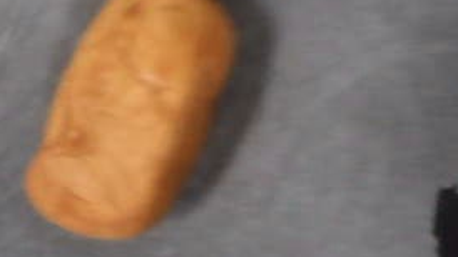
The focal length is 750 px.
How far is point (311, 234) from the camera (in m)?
0.26
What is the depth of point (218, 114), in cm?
27.5
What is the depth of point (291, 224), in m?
0.26
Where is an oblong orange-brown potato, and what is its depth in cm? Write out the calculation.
Location: (144, 77)
Opposite edges: (60, 80), (206, 133)
Size in pixels = sqrt((206 - 60)^2 + (133 - 80)^2) = 155 px
Real size ≈ 5.1 cm
Distance = focal length * real size / size in pixels = 750 * 5.1 / 155 = 24.7 cm
